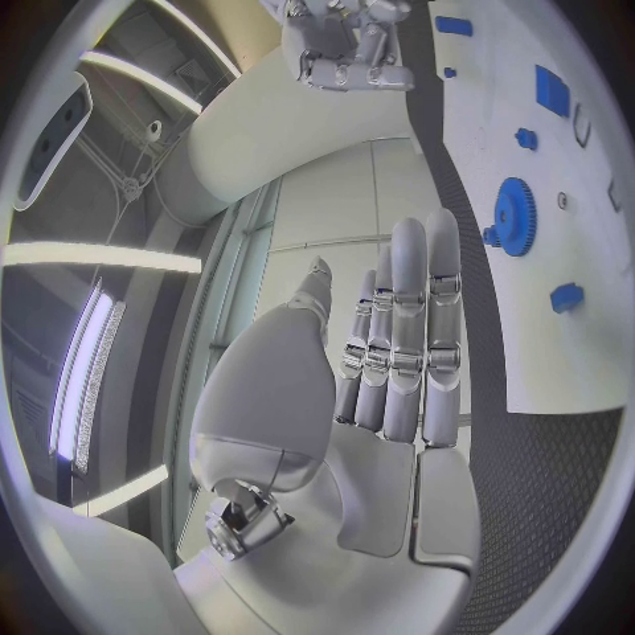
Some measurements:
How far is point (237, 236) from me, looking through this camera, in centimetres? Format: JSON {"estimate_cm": 204.2}
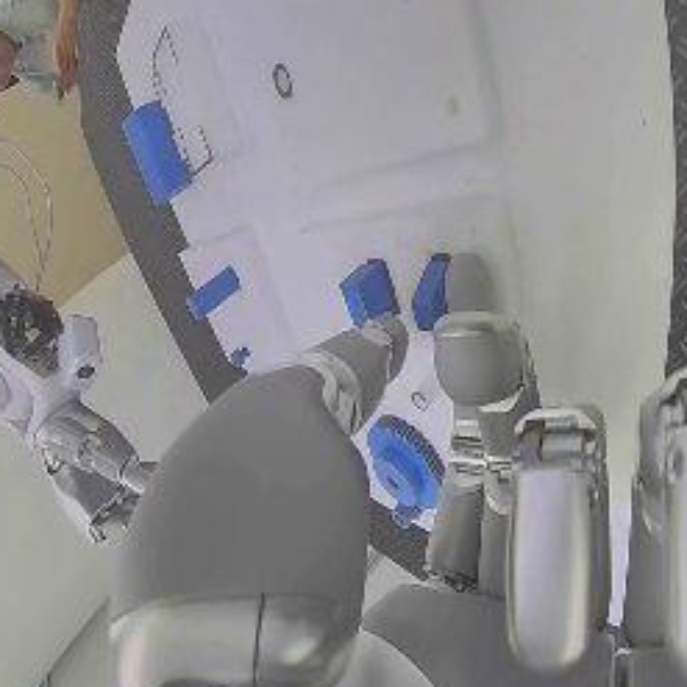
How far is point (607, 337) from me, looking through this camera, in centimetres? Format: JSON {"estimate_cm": 10.1}
